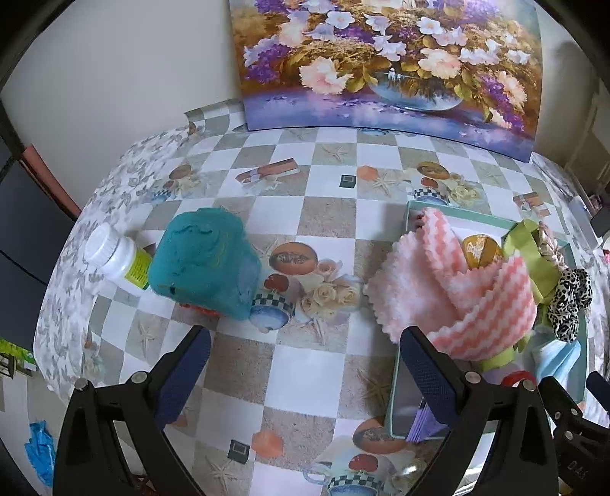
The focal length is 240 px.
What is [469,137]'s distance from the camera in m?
0.304

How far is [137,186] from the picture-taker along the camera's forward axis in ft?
1.279

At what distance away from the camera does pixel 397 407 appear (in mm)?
147

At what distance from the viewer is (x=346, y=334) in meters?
0.208

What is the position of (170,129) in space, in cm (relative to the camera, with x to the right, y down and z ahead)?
(-37.5, -37.4, 50.2)

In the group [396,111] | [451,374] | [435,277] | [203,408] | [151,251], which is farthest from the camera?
[396,111]

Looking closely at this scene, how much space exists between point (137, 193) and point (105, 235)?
26.0 centimetres

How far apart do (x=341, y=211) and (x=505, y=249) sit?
0.727 feet

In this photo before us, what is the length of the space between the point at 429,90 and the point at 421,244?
11.89 inches

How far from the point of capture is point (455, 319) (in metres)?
0.150

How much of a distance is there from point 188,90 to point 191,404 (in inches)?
24.94

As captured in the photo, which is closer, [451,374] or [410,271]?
[451,374]

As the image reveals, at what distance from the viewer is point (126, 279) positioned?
0.213m

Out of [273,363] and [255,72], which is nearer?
[273,363]

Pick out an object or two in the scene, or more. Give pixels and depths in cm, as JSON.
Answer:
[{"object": "yellow-green label", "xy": [138, 267], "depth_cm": 22.4}, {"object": "teal plush cushion-like toy", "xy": [204, 263], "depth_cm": 16.2}, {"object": "checkered tabletop", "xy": [290, 366], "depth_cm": 20.1}]

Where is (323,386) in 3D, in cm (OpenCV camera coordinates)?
(1.8, 11.1, 18.8)

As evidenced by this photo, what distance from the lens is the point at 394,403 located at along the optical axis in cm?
14.9

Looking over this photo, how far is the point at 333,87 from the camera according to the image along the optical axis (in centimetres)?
31.3
